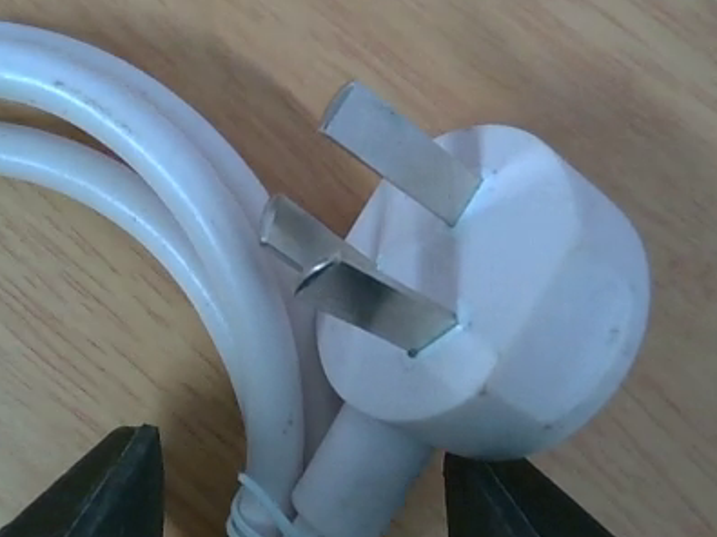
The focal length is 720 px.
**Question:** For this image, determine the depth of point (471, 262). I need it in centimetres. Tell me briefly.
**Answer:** Relative to the camera, point (471, 262) sits at a depth of 7.5cm.

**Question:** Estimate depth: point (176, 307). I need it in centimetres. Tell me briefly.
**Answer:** The range from the camera to point (176, 307) is 9.9cm.

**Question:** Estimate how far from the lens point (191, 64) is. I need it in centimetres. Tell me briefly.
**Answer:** In camera coordinates, point (191, 64) has a depth of 9.7cm.

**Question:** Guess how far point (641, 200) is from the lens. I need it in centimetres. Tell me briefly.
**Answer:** Measured from the camera, point (641, 200) is 10.9cm away.

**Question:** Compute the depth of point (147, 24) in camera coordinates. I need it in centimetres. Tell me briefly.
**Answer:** Point (147, 24) appears at a camera distance of 9.5cm.

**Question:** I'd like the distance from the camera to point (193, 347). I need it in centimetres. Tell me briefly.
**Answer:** The z-distance from the camera to point (193, 347) is 10.0cm.

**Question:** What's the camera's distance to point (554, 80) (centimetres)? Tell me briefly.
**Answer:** The range from the camera to point (554, 80) is 10.5cm.

